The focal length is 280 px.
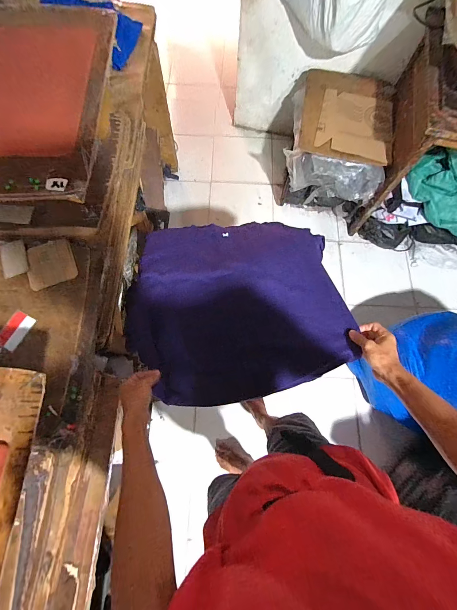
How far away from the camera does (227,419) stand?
1.361 metres

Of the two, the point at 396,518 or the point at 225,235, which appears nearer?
the point at 396,518

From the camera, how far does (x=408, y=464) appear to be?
121.0 centimetres

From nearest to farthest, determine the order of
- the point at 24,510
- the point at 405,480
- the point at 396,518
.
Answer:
the point at 396,518
the point at 24,510
the point at 405,480

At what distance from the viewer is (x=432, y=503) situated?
107.4 centimetres

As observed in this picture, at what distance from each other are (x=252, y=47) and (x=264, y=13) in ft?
0.533

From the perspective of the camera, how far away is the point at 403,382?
0.499 meters

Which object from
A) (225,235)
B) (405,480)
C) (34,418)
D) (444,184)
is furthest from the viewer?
(444,184)

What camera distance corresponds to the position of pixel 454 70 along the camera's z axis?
1.039 metres

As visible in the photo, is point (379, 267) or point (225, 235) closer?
point (225, 235)

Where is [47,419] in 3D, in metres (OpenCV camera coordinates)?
(-0.373, 0.236, 0.569)

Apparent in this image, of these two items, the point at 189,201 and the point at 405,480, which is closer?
the point at 405,480

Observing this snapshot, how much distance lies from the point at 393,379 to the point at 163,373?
1.589ft

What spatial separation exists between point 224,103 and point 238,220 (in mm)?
1038

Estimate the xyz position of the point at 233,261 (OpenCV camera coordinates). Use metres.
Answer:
(0.013, -0.111, 0.703)

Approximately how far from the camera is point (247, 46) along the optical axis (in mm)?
1562

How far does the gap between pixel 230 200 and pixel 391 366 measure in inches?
61.16

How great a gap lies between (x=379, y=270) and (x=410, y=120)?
770mm

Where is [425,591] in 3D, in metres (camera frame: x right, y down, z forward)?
(0.126, 0.184, 0.177)

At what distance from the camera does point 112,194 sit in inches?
29.62

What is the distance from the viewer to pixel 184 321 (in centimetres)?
68.8

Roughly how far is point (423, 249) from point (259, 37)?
59.48 inches

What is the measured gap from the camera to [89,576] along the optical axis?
0.541 meters
